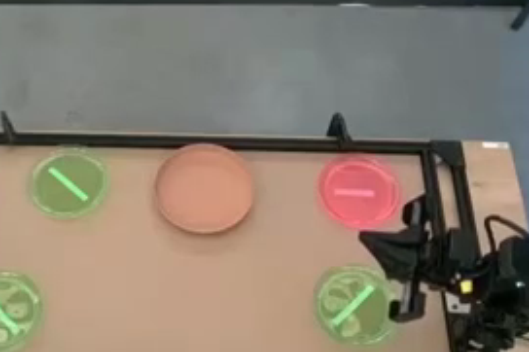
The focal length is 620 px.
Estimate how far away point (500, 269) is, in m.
0.792
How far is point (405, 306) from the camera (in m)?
0.819
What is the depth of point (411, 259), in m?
0.817
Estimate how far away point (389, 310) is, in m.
0.844
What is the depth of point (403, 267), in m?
0.829
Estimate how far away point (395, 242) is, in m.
0.838
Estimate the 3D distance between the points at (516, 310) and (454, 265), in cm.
13.4
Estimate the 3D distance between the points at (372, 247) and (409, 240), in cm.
4.9
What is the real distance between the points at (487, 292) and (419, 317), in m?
0.127
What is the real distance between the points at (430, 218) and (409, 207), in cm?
5.4
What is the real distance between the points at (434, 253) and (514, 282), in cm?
10.2
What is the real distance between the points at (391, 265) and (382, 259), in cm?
1.7
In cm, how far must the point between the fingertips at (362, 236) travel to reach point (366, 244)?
1.2
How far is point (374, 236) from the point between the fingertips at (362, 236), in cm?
1.5
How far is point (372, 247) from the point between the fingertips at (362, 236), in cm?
2.1
